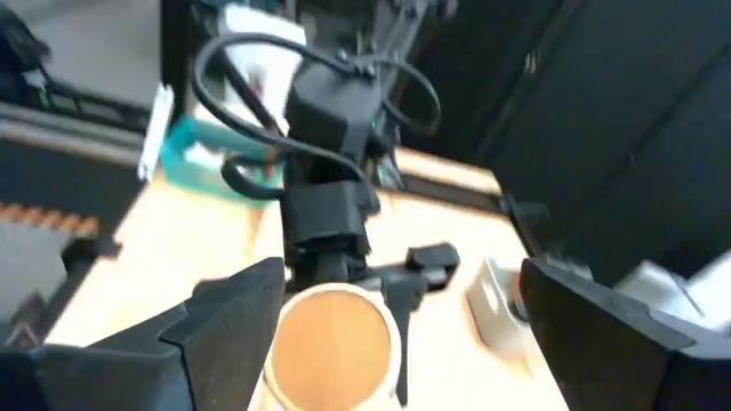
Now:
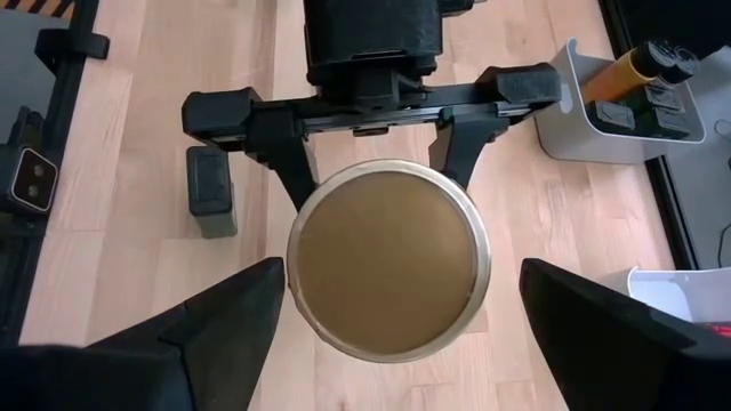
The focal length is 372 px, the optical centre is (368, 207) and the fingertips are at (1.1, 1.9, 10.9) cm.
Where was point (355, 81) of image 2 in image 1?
[317, 262]
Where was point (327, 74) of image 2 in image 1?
[297, 256]
